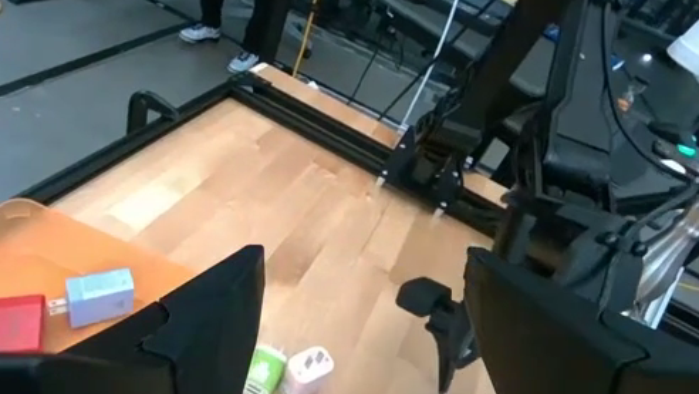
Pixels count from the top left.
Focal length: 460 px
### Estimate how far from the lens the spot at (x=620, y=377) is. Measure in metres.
0.060 metres

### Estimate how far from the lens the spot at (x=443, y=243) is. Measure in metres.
0.722 metres

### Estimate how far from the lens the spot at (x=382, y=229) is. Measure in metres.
0.696 metres

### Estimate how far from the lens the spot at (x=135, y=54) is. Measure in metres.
2.457 metres

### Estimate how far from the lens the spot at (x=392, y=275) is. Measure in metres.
0.630 metres

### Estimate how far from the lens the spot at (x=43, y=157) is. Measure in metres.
1.694 metres

